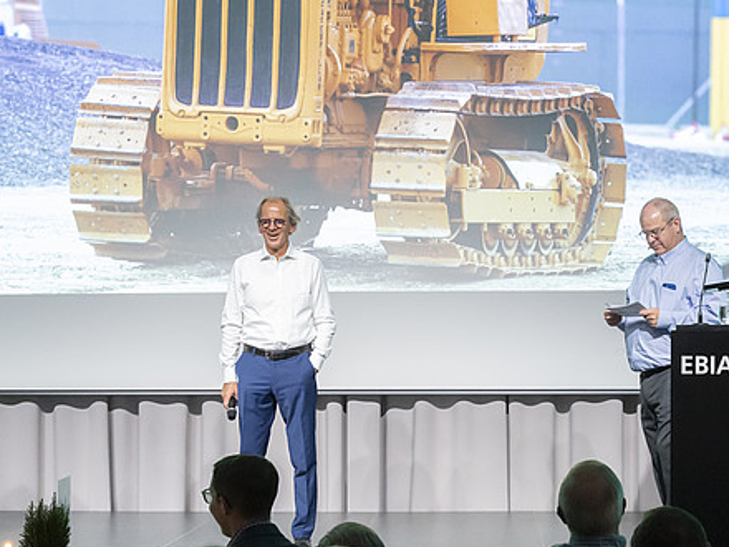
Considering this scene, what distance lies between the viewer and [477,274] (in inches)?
268

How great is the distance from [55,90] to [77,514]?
195 cm

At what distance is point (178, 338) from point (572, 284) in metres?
1.81

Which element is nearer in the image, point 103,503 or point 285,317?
point 285,317

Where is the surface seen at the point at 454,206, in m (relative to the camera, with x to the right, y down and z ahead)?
(0.41, -0.31, 6.79)

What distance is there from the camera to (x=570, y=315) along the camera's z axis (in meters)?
6.81

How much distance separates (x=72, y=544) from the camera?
5.83 meters

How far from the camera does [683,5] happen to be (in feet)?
22.2

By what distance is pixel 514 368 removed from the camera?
22.3 feet

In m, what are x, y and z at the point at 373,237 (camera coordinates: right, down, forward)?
(0.04, -0.16, 6.77)

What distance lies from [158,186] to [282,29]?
3.02 ft

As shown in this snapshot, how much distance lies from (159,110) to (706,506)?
3.29 meters

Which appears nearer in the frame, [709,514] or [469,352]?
[709,514]

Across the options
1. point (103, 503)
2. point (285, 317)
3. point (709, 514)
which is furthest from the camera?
point (103, 503)

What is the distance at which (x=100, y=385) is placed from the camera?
6.84m

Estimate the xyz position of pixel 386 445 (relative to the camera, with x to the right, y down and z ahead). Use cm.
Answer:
(10, 79, 688)

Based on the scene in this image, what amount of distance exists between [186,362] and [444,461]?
1.26 meters

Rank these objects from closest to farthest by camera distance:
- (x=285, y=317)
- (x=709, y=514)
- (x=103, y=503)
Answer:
(x=709, y=514) → (x=285, y=317) → (x=103, y=503)

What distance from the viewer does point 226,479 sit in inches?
129

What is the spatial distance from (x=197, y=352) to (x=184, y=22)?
1.51m

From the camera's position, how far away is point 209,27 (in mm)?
6757

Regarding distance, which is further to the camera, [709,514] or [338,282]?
[338,282]

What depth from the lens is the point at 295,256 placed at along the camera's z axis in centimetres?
587
